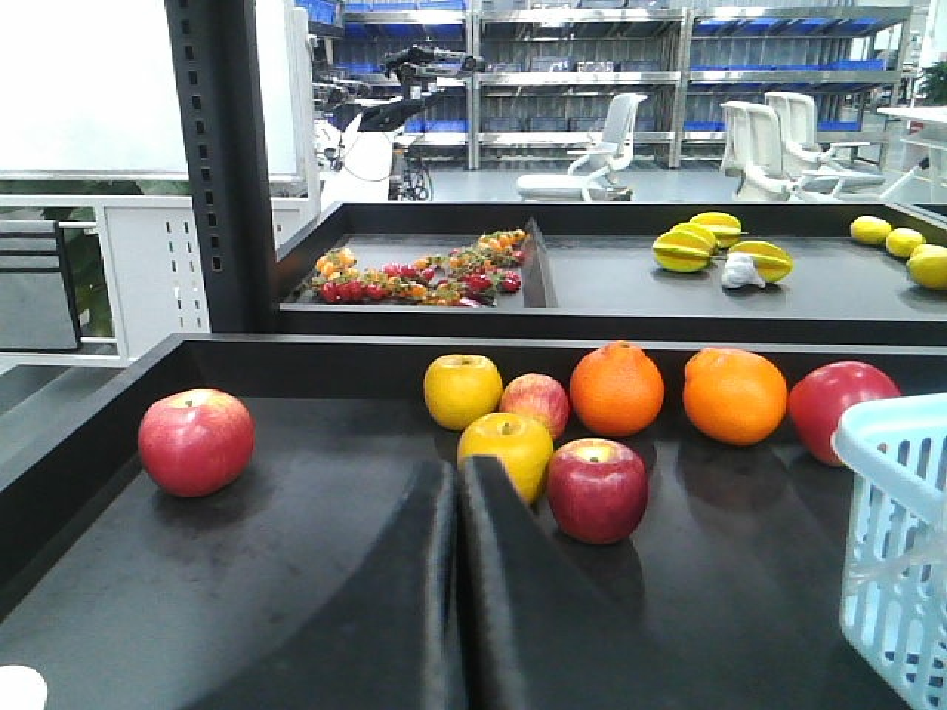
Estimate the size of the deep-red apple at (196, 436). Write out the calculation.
Physical span ≈ 9.2 cm
Edge pixels: (196, 389), (196, 496)
Span in pixels = 496 - 389 = 107 px
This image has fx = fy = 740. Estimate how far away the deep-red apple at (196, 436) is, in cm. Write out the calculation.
Depth = focal length · physical span / span in pixels = 740 · 9.2 / 107 = 63.6 cm
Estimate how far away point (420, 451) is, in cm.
72.9
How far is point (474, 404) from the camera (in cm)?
73.6
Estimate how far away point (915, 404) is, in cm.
46.9
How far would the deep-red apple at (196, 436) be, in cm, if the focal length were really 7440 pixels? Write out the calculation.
Depth = focal length · physical span / span in pixels = 7440 · 9.2 / 107 = 639.7 cm
